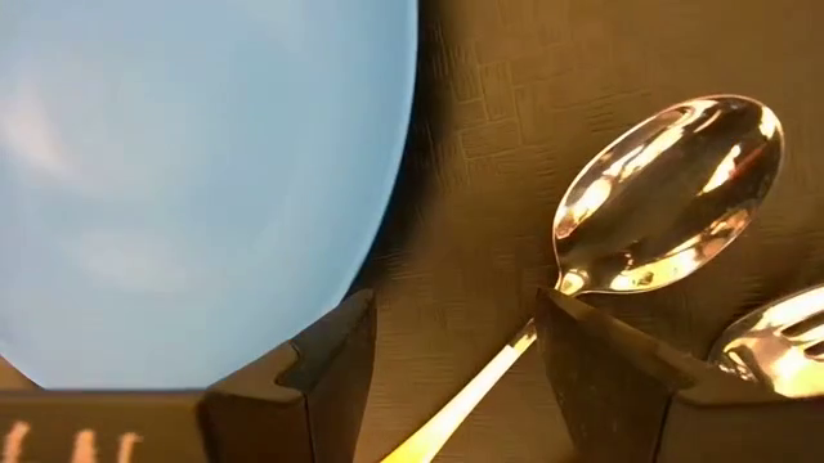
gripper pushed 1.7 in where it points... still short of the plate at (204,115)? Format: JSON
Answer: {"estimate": true}
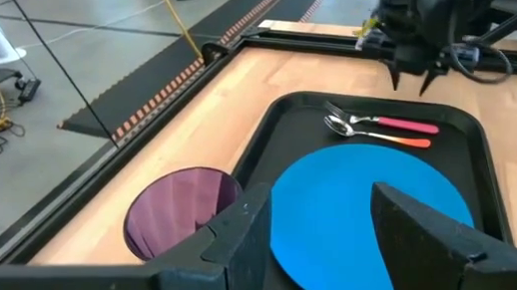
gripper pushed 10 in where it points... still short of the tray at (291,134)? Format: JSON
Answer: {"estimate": true}
